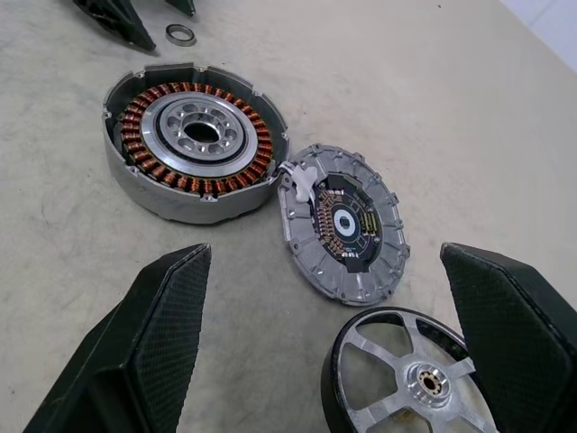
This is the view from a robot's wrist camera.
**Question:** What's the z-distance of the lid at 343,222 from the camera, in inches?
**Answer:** 7.5 in

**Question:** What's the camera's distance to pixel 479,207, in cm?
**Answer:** 26.2 cm

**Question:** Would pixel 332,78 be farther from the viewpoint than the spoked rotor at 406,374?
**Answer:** yes

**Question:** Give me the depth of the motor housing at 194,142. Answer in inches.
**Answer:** 6.6 in

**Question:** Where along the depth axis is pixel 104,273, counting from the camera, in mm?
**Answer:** 143 mm

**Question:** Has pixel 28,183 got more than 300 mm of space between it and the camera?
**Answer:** no

